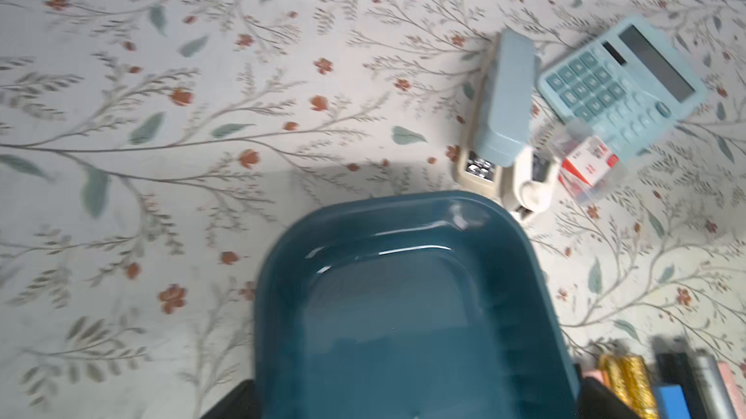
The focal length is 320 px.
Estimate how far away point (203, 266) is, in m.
0.221
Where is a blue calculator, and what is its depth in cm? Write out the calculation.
Position in the image: (625, 83)
Edge pixels: (586, 45), (661, 136)
Size in the image = √((661 - 586)² + (136 - 45)²) = 118 px
Physical size ≈ 12.1 cm
Depth = focal length · physical size / size in the image = 320 · 12.1 / 118 = 32.8 cm
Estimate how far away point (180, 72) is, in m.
0.265
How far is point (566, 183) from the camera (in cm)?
30.1
